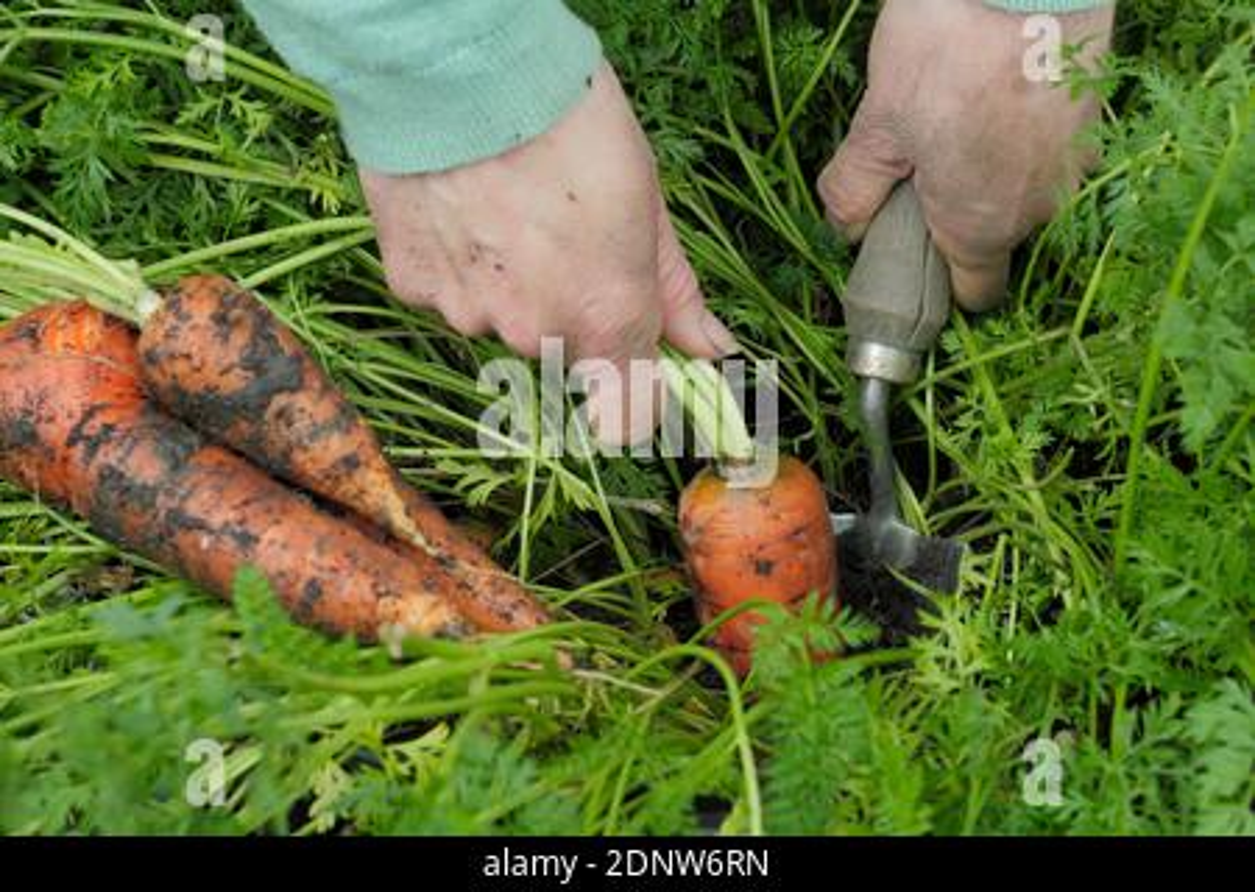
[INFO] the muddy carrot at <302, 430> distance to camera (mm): 843
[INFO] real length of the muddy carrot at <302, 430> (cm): 18.0
